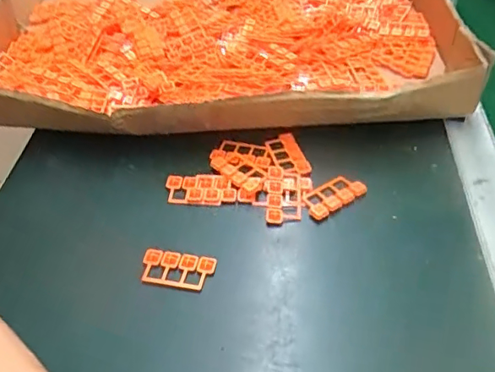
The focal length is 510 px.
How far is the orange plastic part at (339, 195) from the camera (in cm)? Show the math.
Edge pixels: (309, 215), (363, 182)
Actual size ≈ 5.2 cm
Size in the image = √((363 − 309)² + (215 − 182)²) = 63 px
Distance = focal length × actual size ÷ size in the image = 510 × 5.2 ÷ 63 = 42.1 cm
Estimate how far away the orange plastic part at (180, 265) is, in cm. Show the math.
Edge pixels: (142, 262), (214, 272)
Actual size ≈ 5.4 cm
Size in the image = √((214 − 142)² + (272 − 262)²) = 73 px
Distance = focal length × actual size ÷ size in the image = 510 × 5.4 ÷ 73 = 37.7 cm
